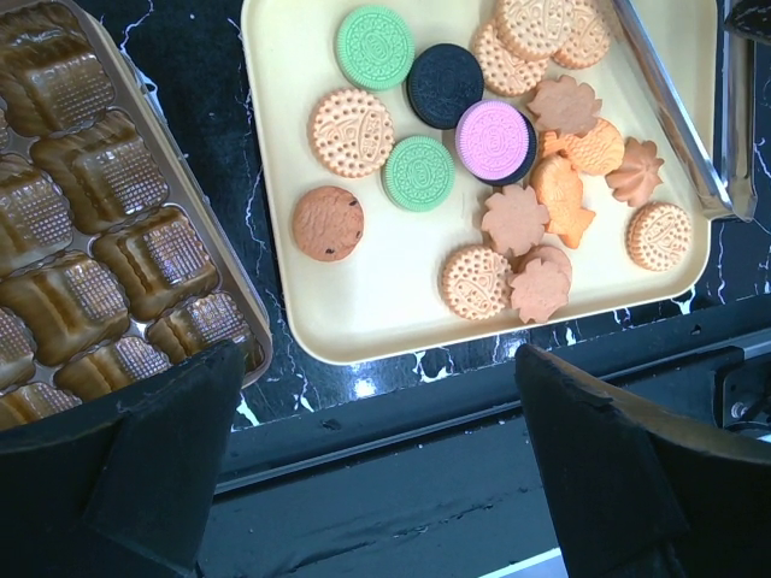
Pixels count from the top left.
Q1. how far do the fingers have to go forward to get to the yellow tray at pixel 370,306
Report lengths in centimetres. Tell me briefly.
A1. The yellow tray at pixel 370,306 is 10.1 centimeters ahead.

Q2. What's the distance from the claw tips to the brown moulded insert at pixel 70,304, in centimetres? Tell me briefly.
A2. Roughly 15.6 centimeters.

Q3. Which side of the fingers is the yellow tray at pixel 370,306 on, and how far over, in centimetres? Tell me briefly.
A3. It's 0.9 centimeters to the left.

